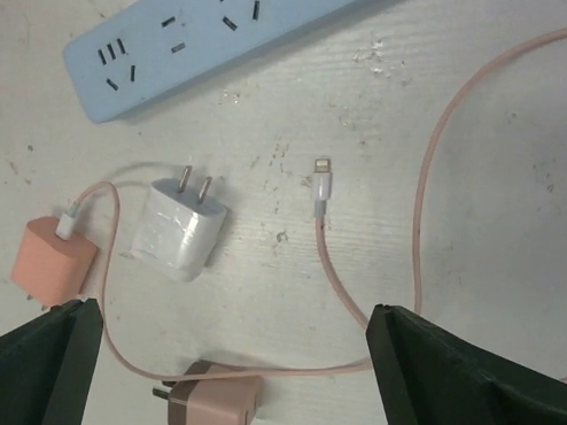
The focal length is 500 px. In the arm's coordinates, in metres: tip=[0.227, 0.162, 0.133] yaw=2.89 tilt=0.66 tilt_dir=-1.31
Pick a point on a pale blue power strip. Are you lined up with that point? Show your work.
Pale blue power strip: pixel (215, 16)
Spot straight below the gripper: (322, 215)
Error right in the picture ≈ -0.048 m
Error up in the picture ≈ 0.095 m
Picture right, in the arm's axes = (cos(yaw), sin(yaw)) = (cos(2.89), sin(2.89)) = (-0.969, 0.249)
Picture up, in the arm's axes = (-sin(yaw), cos(yaw)) = (-0.249, -0.969)
Move = error right · picture right + error up · picture up = -0.048 · (-0.969, 0.249) + 0.095 · (-0.249, -0.969) = (0.023, -0.104) m
Target = tip + move = (0.227, 0.162) + (0.023, -0.104) = (0.250, 0.058) m
Length of the move = √(0.023² + (-0.104)²) = 0.107 m
Lined up (within 0.02 m)? 0.107 ≥ 0.02, so no
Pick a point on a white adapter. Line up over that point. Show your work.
White adapter: pixel (184, 215)
Spot straight below the gripper: (322, 215)
Error right in the picture ≈ -0.068 m
Error up in the picture ≈ 0.000 m
Picture right, in the arm's axes = (cos(yaw), sin(yaw)) = (cos(2.89), sin(2.89)) = (-0.969, 0.249)
Picture up, in the arm's axes = (-sin(yaw), cos(yaw)) = (-0.249, -0.969)
Move = error right · picture right + error up · picture up = -0.068 · (-0.969, 0.249) + 0.000 · (-0.249, -0.969) = (0.066, -0.017) m
Target = tip + move = (0.227, 0.162) + (0.066, -0.017) = (0.293, 0.145) m
Length of the move = √(0.066² + (-0.017)²) = 0.068 m
Lined up before moving (within 0.02 m)? 0.068 ≥ 0.02, so no
